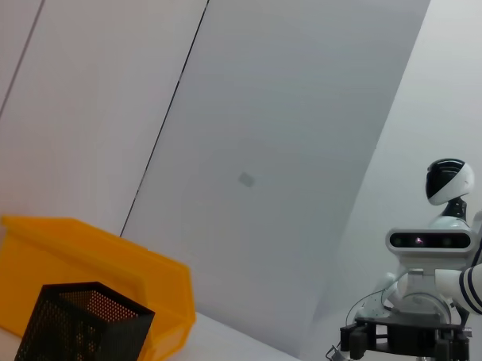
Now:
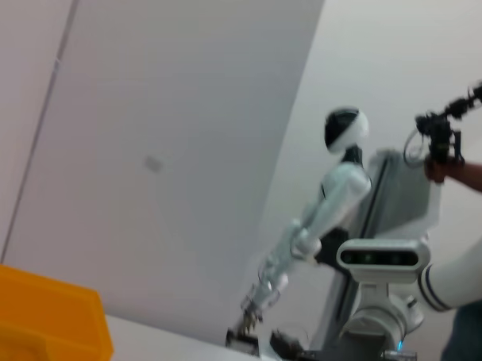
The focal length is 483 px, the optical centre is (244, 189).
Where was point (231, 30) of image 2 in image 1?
[318, 56]
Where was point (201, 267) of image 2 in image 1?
[276, 273]
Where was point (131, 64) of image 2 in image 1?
[227, 86]
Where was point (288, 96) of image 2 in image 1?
[369, 117]
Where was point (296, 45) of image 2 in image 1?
[379, 70]
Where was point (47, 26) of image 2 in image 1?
[160, 50]
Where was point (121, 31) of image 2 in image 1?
[221, 57]
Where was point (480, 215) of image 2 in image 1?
out of view
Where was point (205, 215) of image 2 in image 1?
[283, 224]
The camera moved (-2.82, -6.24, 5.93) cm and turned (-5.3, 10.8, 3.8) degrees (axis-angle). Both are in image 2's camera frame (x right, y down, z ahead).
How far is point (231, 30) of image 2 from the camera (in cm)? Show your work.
Same point in image 1: (318, 56)
Lens distortion: small
Corrected for the turn = (318, 56) rotated by (5.3, -10.8, -3.8) degrees = (217, 6)
Disparity in y = 6 - 30 = -24 px
Pixels from centre = 6 - 189 = -183 px
Depth = (focal length * move down - pixels from centre * move ahead) / disparity = (483 * (-6.24) - (-183) * 5.93) / (-24) = (-3013.92 - (-1085.19)) / (-24) = -1928.73 / (-24) = 80.4 cm
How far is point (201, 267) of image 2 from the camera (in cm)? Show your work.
Same point in image 1: (276, 273)
Lens distortion: small
Corrected for the turn = (276, 273) rotated by (5.3, -10.8, -3.8) degrees = (189, 228)
Disparity in y = 228 - 267 = -39 px
Pixels from centre = 228 - 189 = 39 px
Depth = (focal length * move down - pixels from centre * move ahead) / disparity = (483 * (-6.24) - 39 * 5.93) / (-39) = (-3013.92 - 231.27) / (-39) = -3245.19 / (-39) = 83.2 cm
